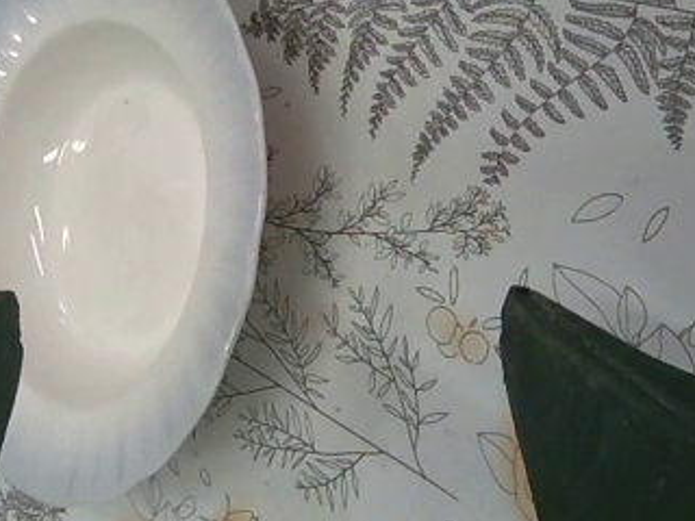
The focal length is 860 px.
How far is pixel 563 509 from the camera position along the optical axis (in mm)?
124

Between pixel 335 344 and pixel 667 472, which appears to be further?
pixel 335 344

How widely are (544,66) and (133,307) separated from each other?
16.2cm

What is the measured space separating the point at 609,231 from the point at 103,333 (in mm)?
181

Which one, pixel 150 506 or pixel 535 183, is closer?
pixel 535 183

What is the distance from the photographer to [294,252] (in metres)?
0.26

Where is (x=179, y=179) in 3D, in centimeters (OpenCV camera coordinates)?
(-5.7, -2.7, 28.2)

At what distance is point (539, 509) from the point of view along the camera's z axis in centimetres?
13.5

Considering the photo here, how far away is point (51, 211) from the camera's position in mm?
312

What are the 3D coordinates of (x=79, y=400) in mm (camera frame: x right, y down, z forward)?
(-87, 45, 274)

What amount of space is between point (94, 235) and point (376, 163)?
0.12 m

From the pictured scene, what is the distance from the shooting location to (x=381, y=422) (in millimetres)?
235

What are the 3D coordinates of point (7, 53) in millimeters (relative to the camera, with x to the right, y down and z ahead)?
(-123, -75, 293)

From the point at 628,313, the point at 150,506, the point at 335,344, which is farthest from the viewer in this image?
the point at 150,506

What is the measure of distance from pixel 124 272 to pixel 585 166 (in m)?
0.17

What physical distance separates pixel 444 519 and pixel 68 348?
5.89 inches

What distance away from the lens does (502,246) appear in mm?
214

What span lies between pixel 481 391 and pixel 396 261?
0.133 ft

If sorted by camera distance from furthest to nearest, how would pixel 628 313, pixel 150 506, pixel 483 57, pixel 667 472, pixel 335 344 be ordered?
1. pixel 150 506
2. pixel 335 344
3. pixel 483 57
4. pixel 628 313
5. pixel 667 472

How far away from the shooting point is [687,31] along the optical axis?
0.19 metres

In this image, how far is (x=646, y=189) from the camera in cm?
19.4

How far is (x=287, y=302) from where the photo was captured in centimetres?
25.6

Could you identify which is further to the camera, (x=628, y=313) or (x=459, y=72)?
(x=459, y=72)
